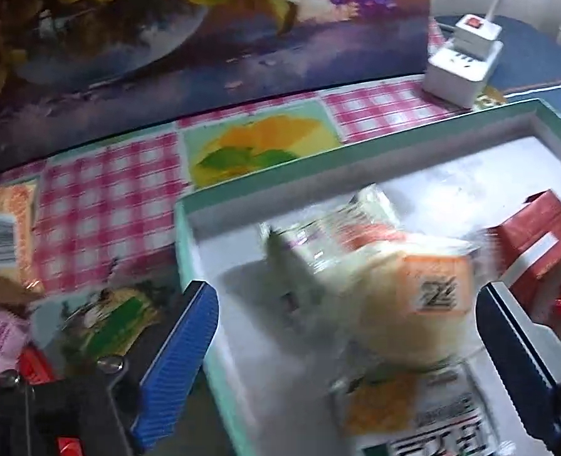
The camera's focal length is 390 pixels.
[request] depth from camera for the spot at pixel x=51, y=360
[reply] about 19.5 cm
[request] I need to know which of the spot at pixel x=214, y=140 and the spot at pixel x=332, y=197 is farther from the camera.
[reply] the spot at pixel x=214, y=140
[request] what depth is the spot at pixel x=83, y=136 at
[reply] about 29.5 cm
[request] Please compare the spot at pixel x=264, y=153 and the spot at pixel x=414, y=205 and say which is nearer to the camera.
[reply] the spot at pixel x=414, y=205
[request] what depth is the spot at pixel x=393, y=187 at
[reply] about 24.7 cm
